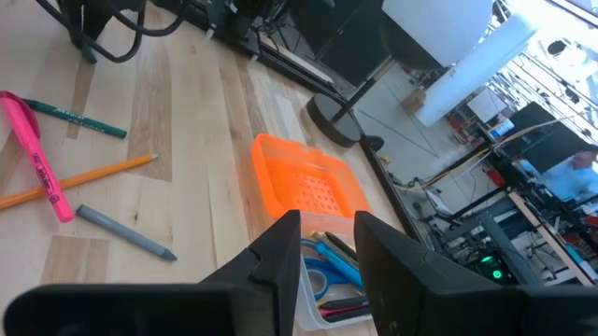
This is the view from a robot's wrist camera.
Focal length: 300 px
State the lateral offset of the green marker @ (42, 107) with respect to the gripper tips. Reply in plain English. Seen from the wrist camera, the green marker @ (42, 107) is offset from the fingertips by 24.8cm left.
The pink highlighter @ (20, 113) vs. the orange pencil @ (21, 197) — which is nearer the gripper? Reply in plain English. The hand is nearer to either the pink highlighter @ (20, 113) or the orange pencil @ (21, 197), and that one is the orange pencil.
The green marker @ (42, 107) — how far ahead of the fingertips along the approach axis? Reply in plain English. Depth-wise, along the approach, the green marker @ (42, 107) lies in front of the fingers by 18.3cm.
